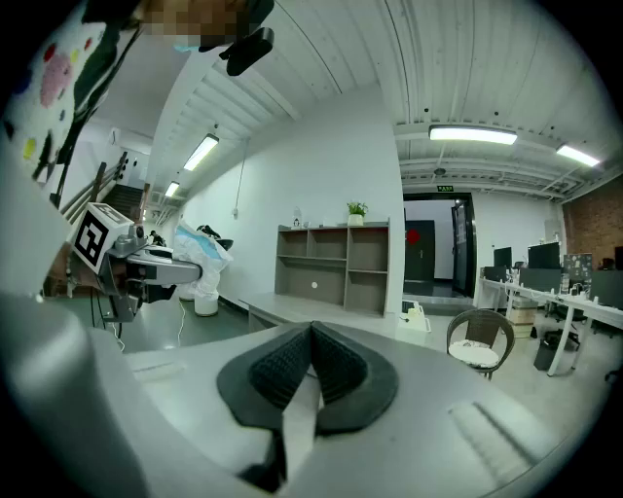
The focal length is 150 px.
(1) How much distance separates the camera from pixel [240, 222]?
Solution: 1.80 m
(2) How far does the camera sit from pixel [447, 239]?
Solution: 3.06 m
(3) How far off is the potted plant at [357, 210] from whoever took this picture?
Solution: 0.92 m
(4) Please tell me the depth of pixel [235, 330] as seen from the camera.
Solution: 1.25 m
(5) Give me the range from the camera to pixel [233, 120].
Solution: 1.60 m
